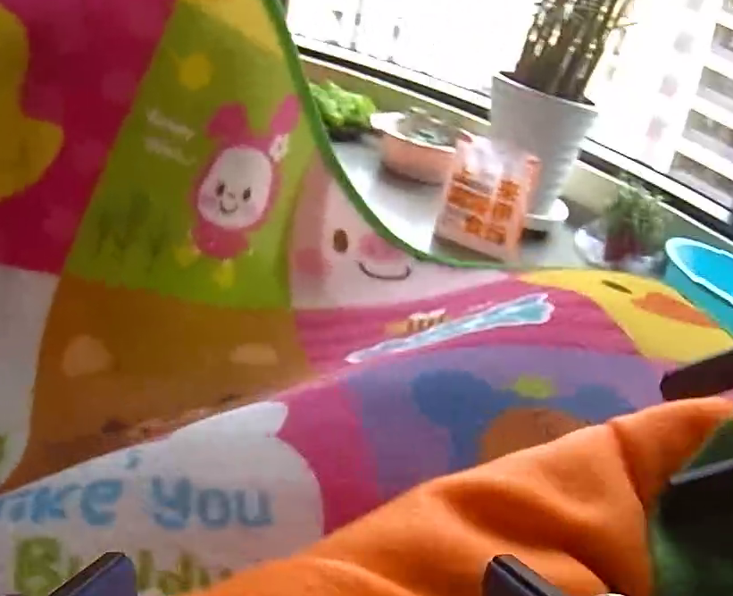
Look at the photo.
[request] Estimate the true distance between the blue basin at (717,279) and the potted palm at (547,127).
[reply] 0.61 meters.
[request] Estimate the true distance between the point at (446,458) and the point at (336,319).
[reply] 0.26 meters.
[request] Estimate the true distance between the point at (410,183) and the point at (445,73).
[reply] 0.62 meters.
